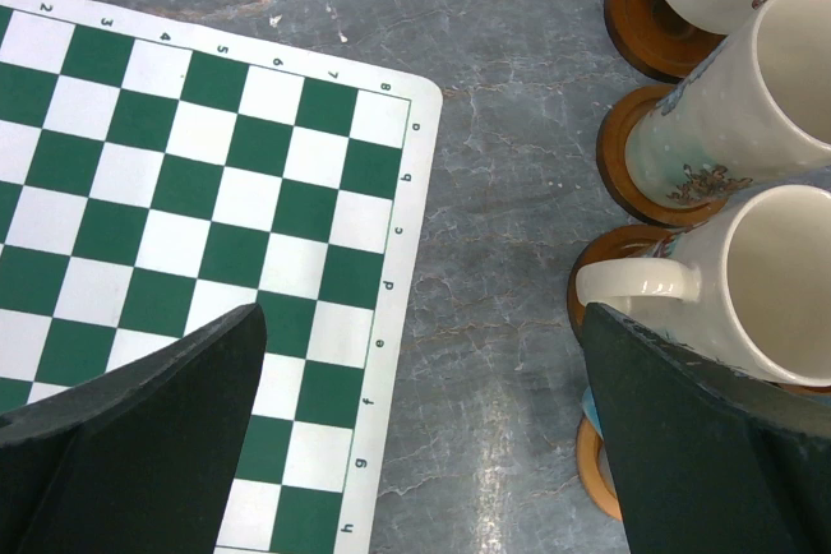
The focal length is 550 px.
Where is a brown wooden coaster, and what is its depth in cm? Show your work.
Position in the image: (595, 483)
Edges: (581, 421), (605, 512)
Apparent span = sqrt((605 - 581)**2 + (512 - 421)**2) = 94 px
Real span ~ 5.8 cm
Depth = focal length * real span / apparent span = 550 * 5.8 / 94 = 33.9 cm
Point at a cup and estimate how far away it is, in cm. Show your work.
Position in the image: (813, 56)
Edges: (739, 28), (786, 175)
Apparent span = sqrt((786 - 739)**2 + (175 - 28)**2) = 154 px
Real span ~ 8.0 cm
Depth = focal length * real span / apparent span = 550 * 8.0 / 154 = 28.6 cm
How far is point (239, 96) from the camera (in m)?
0.364
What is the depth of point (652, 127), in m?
0.360
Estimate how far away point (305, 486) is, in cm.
32.6
